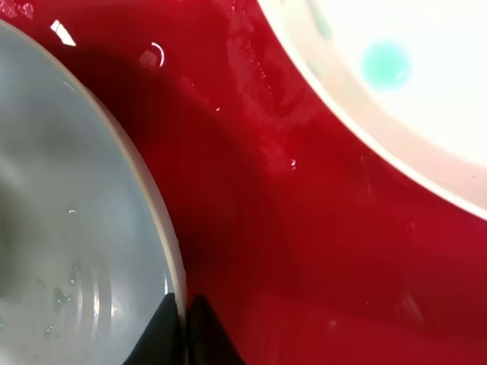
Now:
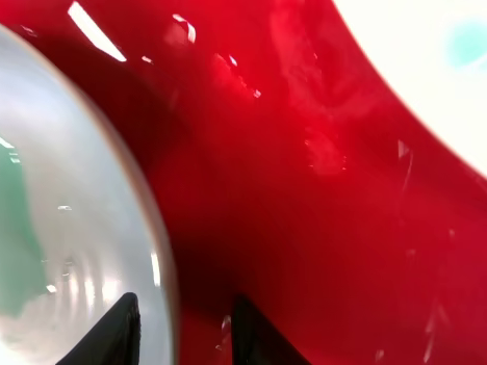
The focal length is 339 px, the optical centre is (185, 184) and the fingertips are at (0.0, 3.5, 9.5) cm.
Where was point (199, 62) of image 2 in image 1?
[169, 83]
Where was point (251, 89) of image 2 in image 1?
[213, 106]
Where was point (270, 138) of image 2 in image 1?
[230, 145]
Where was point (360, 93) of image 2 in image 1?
[301, 105]
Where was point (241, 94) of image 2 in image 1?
[206, 109]
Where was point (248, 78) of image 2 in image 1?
[210, 96]
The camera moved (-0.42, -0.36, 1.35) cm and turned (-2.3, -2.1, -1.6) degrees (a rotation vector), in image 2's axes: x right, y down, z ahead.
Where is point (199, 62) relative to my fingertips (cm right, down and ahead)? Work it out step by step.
In image 1: (169, 83)
Lens distortion: small
With the camera's turn undone = (169, 83) rotated by (2.3, 2.1, 1.6) degrees = (184, 68)
Disparity in x = 184 − 199 = -15 px
Pixels from centre = 184 − 185 = -1 px
Depth = (focal length × move right − pixels from centre × move ahead) / disparity = (339 × (-0.42) − (-1) × 1.35) / (-15) = (-142.38 − (-1.35)) / (-15) = -141.03 / (-15) = 9.4 cm
Right of the camera = (x − centre x) × depth / focal length = (199 − 185) × 9.4 / 339 = 0.4 cm
Down from the camera = (y − centre y) × depth / focal length = (62 − 184) × 9.4 / 339 = -3.4 cm
Offset = (right, down, depth) − fingertips = (0.4, -3.4, 9.4) − (0.0, 3.5, 9.5) = (0.4, -6.9, -0.1) cm
Is that point where the fingertips would close? no
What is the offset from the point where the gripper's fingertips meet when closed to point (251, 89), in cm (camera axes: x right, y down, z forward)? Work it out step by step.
In image 1: (213, 106)
Lens distortion: small
With the camera's turn undone = (213, 106) rotated by (2.3, 2.1, 1.6) degrees = (228, 92)
Disparity in x = 228 − 251 = -23 px
Pixels from centre = 228 − 185 = 43 px
Depth = (focal length × move right − pixels from centre × move ahead) / disparity = (339 × (-0.42) − 43 × 1.35) / (-23) = (-142.38 − 58.05) / (-23) = -200.43 / (-23) = 8.7 cm
Right of the camera = (x − centre x) × depth / focal length = (251 − 185) × 8.7 / 339 = 1.7 cm
Down from the camera = (y − centre y) × depth / focal length = (89 − 184) × 8.7 / 339 = -2.4 cm
Offset = (right, down, depth) − fingertips = (1.7, -2.4, 8.7) − (0.0, 3.5, 9.5) = (1.7, -5.9, -0.8) cm
Is that point where the fingertips would close? no
